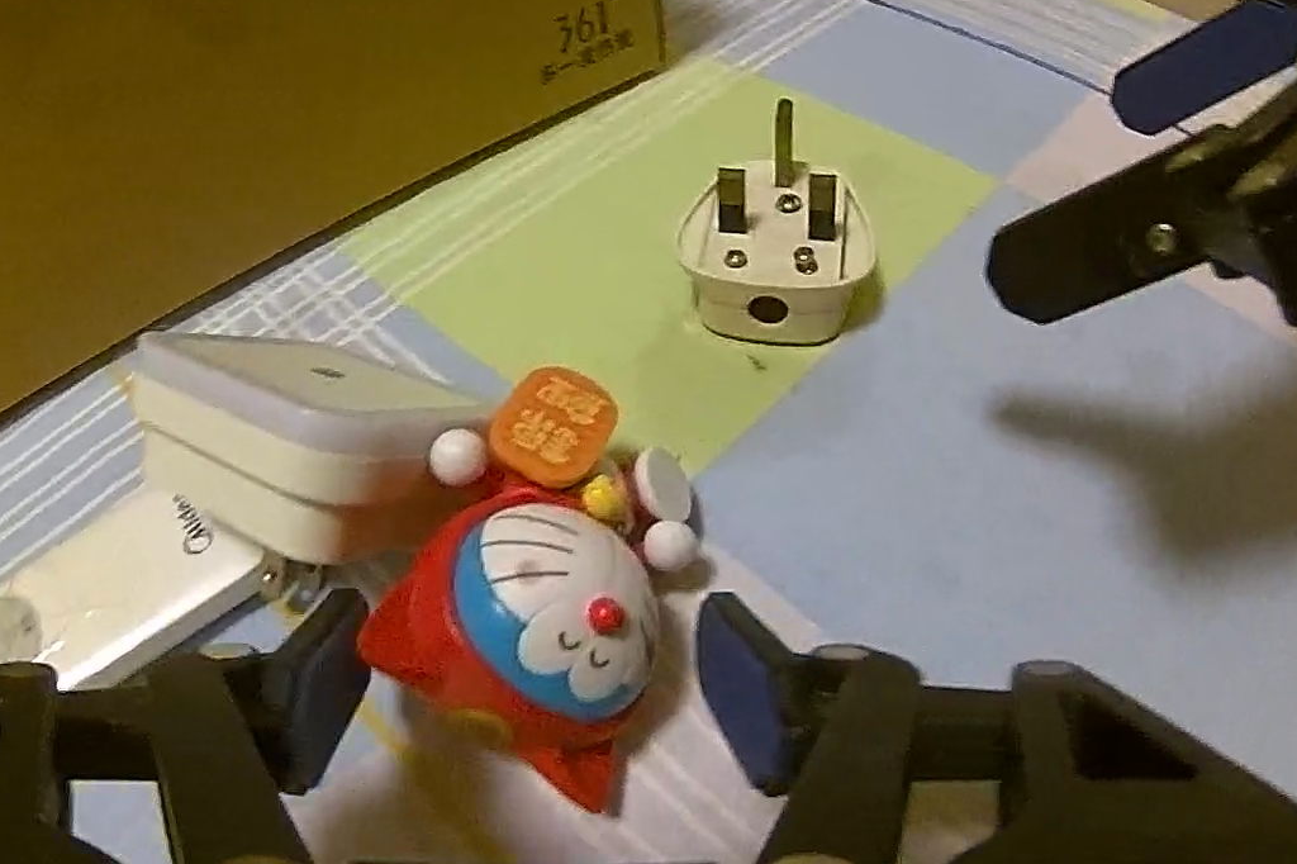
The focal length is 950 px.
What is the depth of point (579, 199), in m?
0.27
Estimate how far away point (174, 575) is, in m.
0.19
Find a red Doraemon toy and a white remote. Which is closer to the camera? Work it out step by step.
Red Doraemon toy: pixel (526, 620), depth ≈ 13.7 cm
White remote: pixel (146, 574), depth ≈ 19.0 cm
Depths: 13.7 < 19.0
Closer to the camera: red Doraemon toy
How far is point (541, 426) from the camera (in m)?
0.17
